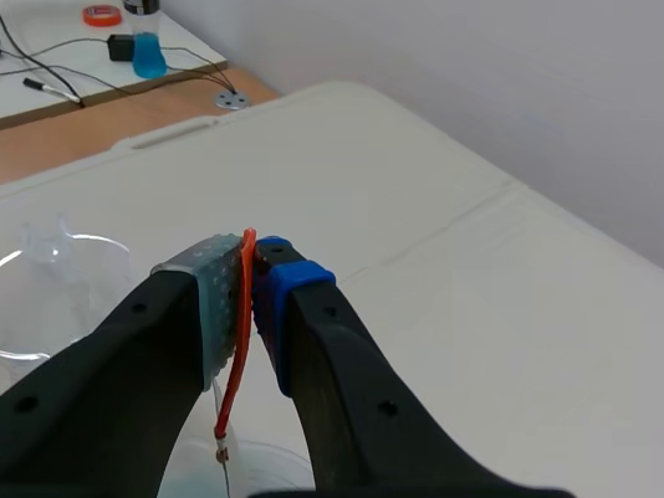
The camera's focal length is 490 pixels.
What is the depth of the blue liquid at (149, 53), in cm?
98.0
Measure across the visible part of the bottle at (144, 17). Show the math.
Real size ≈ 6.6 cm
Edge pixels: (127, 19), (159, 16)
Size in the image = √((159 - 127)² + (19 - 16)²) = 32 px
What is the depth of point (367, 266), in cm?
43.3
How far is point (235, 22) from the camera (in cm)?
104.5
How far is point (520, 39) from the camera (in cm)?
58.7
